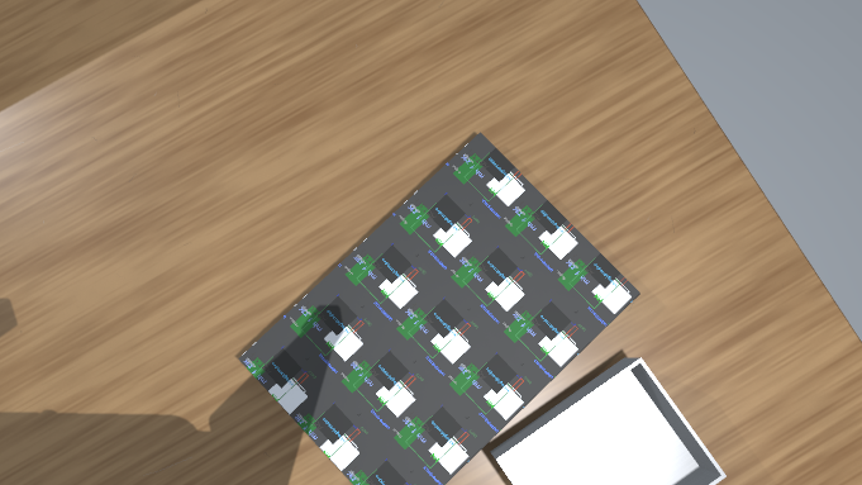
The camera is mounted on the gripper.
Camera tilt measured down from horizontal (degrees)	80
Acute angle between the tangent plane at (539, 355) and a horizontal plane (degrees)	0
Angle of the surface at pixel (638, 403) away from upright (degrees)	90
